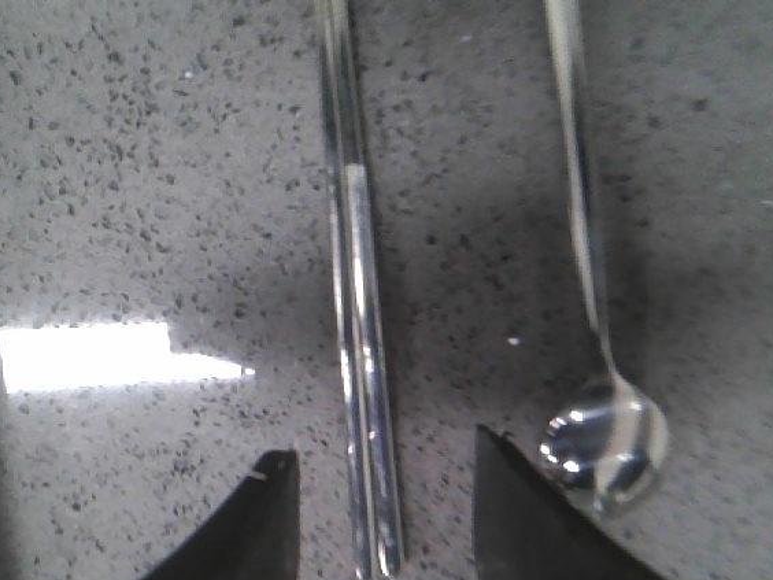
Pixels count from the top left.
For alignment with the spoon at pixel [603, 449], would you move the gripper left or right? With respect to the fingers, the spoon at pixel [603, 449] is located on the right.
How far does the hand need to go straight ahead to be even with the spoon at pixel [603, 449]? The remaining forward travel before the fingers are even with the spoon at pixel [603, 449] is 69 millimetres.
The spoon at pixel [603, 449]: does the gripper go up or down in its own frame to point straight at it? For pointing at the spoon at pixel [603, 449], the required vertical shift in the gripper's own frame is down.
